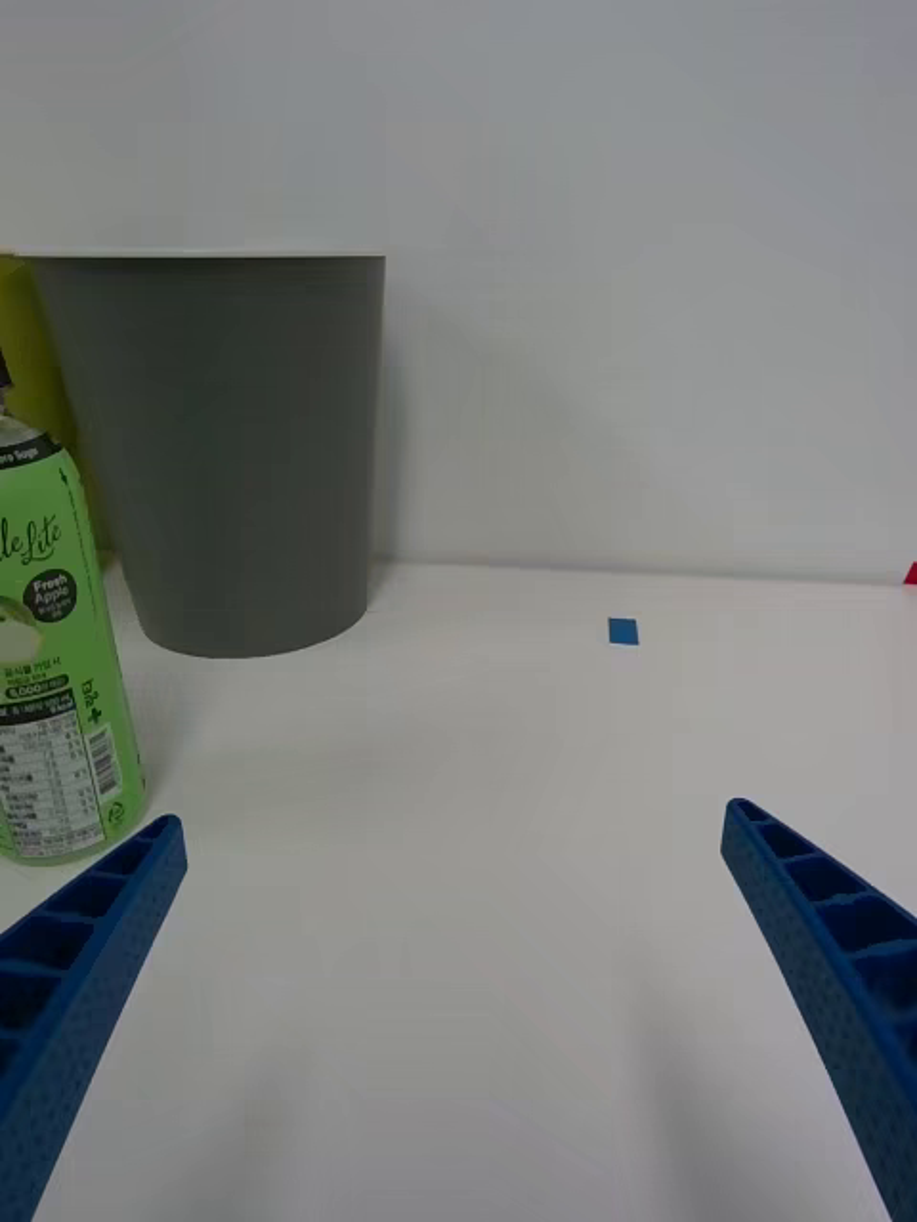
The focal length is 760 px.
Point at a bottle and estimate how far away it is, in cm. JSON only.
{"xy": [54, 709], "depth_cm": 27.6}
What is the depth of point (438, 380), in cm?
54.6
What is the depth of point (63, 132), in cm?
49.5
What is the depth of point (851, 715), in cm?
41.6
